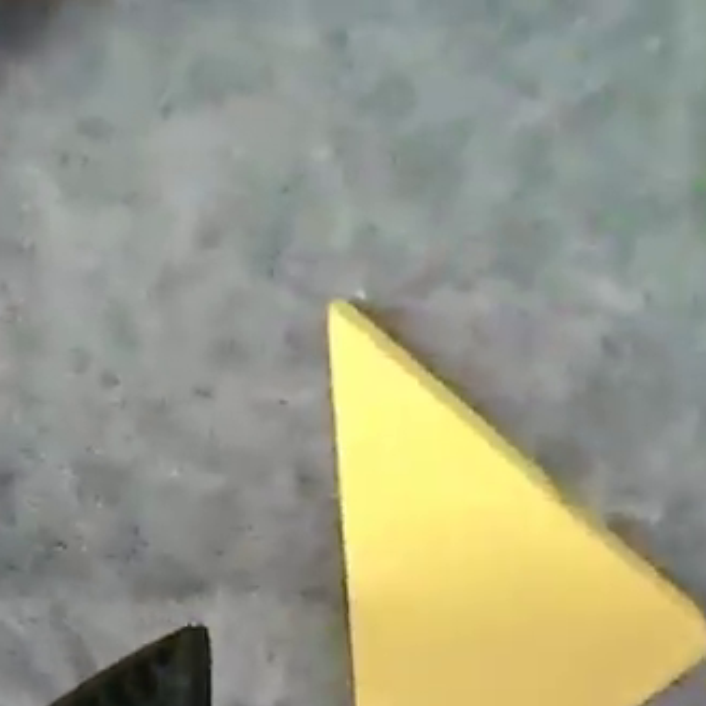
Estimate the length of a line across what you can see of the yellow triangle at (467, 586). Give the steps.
True size: about 4.5 cm
Edge pixels: (347, 596), (660, 572)
Size in the image = sqrt((660 - 347)^2 + (596 - 572)^2) = 314 px
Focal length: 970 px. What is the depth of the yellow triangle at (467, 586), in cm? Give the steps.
Depth = focal length * true size / size in the image = 970 * 4.5 / 314 = 13.9 cm
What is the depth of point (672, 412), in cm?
13.6
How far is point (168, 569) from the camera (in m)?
0.153
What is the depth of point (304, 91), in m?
0.120
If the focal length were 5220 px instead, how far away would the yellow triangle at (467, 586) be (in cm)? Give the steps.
Depth = focal length * true size / size in the image = 5220 * 4.5 / 314 = 74.8 cm
